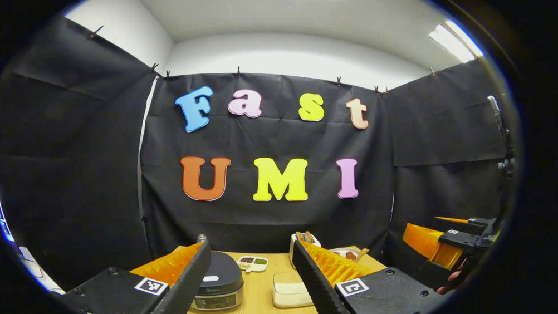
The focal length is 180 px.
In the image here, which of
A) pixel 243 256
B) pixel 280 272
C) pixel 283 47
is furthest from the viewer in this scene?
pixel 283 47

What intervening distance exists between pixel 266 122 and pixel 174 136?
0.622m

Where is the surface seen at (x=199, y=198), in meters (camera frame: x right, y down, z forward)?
(-0.482, 0.287, 0.980)

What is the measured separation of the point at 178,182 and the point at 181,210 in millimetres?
197

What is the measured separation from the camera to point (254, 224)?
99.2cm

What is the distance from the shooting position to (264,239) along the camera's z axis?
0.977m

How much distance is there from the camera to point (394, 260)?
0.787 m

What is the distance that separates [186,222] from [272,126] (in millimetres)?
887

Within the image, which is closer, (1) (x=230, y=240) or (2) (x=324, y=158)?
(1) (x=230, y=240)

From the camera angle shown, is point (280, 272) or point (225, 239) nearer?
point (280, 272)

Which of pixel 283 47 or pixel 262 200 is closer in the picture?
pixel 262 200

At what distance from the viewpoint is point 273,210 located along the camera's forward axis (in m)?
1.036

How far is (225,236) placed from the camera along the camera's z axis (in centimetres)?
94.5

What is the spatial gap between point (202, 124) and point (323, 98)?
34.16 inches

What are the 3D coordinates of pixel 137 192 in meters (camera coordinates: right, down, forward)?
(-0.872, 0.239, 0.822)

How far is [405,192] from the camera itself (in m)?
0.940

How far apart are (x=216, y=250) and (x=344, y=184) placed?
933 millimetres

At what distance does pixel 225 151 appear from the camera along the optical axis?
3.528 feet

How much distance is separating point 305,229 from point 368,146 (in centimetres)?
73.5

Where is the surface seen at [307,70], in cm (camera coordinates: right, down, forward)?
(28.8, -93.2, 150.4)

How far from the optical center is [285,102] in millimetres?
1172

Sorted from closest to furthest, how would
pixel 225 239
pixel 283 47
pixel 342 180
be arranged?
1. pixel 225 239
2. pixel 342 180
3. pixel 283 47

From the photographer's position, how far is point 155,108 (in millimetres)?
980
